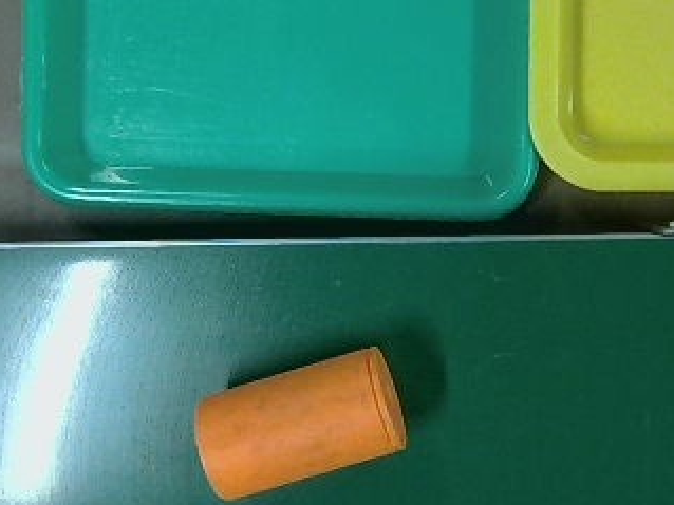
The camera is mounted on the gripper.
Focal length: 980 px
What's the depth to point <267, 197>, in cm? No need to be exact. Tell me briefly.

The distance between the lens and point <267, 197> is 49 centimetres.

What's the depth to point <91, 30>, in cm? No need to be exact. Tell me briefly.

The distance between the lens and point <91, 30> is 51 centimetres.

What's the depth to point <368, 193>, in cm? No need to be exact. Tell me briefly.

The distance between the lens and point <368, 193> is 49 centimetres.

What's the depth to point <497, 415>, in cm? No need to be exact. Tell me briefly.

The distance between the lens and point <497, 415> is 44 centimetres.

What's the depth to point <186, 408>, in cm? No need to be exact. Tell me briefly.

The distance between the lens and point <186, 408> is 46 centimetres.

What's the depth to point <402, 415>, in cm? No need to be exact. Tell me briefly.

The distance between the lens and point <402, 415> is 44 centimetres.

